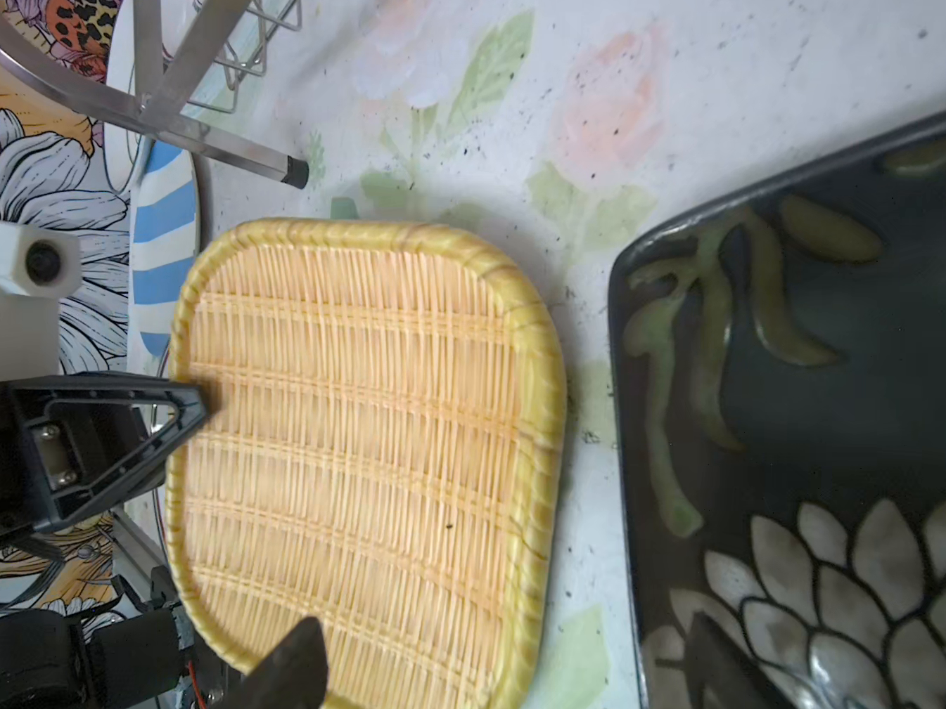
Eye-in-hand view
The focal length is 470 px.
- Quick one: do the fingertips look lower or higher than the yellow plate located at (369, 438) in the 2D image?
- In the 2D image, the fingertips appear lower than the yellow plate located at (369, 438).
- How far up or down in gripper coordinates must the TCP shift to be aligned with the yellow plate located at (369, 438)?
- The TCP, moving up or down in the gripper's frame to center on the yellow plate located at (369, 438), needs to go 3.1 cm down.
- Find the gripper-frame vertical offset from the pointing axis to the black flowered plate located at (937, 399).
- The up/down offset of the black flowered plate located at (937, 399) from the tool axis, in the tool frame, is 3.6 cm up.
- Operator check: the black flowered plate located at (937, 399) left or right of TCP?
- Right for the black flowered plate located at (937, 399).
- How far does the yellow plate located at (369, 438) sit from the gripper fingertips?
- The yellow plate located at (369, 438) is 12.9 cm away.
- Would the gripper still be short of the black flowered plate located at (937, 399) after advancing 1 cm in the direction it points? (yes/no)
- yes
